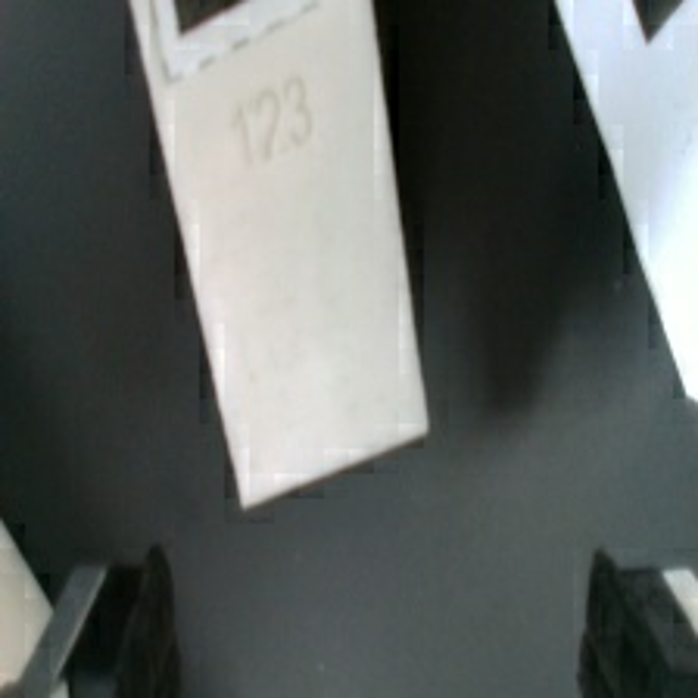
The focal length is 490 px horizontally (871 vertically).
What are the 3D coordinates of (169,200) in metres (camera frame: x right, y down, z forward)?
(-0.038, -0.016, 0.101)

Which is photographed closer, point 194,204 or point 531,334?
point 194,204

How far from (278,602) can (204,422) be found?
31mm

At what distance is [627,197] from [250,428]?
0.250 ft

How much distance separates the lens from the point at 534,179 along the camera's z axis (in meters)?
0.098

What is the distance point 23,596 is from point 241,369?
0.261ft

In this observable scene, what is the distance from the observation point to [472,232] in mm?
100

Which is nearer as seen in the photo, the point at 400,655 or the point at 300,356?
the point at 300,356

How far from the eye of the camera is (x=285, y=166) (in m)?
0.068

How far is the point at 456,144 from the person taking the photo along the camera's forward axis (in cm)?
9.7

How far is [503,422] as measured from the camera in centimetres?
10.8

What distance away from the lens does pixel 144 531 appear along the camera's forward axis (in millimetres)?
117

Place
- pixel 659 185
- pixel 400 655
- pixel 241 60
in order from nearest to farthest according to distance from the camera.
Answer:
pixel 241 60, pixel 659 185, pixel 400 655

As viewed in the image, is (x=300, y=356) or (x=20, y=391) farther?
(x=20, y=391)

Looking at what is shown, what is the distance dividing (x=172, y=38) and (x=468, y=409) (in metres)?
0.072

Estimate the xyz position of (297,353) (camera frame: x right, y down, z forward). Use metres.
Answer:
(-0.008, 0.001, 0.073)

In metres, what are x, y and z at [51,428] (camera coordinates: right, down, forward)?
(-0.069, 0.011, 0.112)

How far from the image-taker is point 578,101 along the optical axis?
9.5 centimetres

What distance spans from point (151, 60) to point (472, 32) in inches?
2.26

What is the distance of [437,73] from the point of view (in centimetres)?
9.5

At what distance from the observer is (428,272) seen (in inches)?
4.02

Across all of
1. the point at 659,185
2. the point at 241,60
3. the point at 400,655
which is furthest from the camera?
the point at 400,655

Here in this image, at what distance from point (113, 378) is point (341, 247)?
6.6 cm
